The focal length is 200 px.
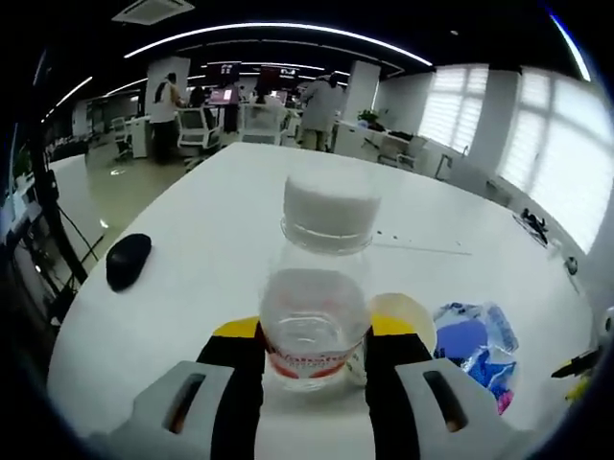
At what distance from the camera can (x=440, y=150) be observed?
301.7cm

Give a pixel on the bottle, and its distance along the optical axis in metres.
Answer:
[315, 287], 0.073 metres

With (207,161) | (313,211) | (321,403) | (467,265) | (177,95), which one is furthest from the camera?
(177,95)

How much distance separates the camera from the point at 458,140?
8.449ft

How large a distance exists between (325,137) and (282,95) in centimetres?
108.0

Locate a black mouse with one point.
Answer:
[128,260]

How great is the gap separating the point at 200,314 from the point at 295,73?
334.7 cm

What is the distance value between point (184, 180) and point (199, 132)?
2.161 metres

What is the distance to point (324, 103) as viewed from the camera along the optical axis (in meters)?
2.182

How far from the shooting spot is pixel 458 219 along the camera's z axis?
1.744 ft

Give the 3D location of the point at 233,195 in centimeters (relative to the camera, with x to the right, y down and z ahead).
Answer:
(-17.0, -7.0, 40.4)

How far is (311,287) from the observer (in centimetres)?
7.3

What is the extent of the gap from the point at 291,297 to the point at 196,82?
405.7 cm

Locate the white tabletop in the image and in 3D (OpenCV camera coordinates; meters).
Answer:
(230, 230), at (-0.136, 0.002, 0.313)

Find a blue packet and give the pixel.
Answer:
(475, 350)

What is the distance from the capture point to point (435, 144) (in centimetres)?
317.8

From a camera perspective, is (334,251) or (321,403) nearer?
(334,251)

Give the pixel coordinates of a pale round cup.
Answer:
(403, 316)

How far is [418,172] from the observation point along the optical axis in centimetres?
269.9

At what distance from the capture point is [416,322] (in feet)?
0.460

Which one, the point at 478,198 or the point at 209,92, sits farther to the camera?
the point at 209,92

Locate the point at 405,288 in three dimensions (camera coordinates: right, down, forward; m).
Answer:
(0.134, 0.088, 0.269)
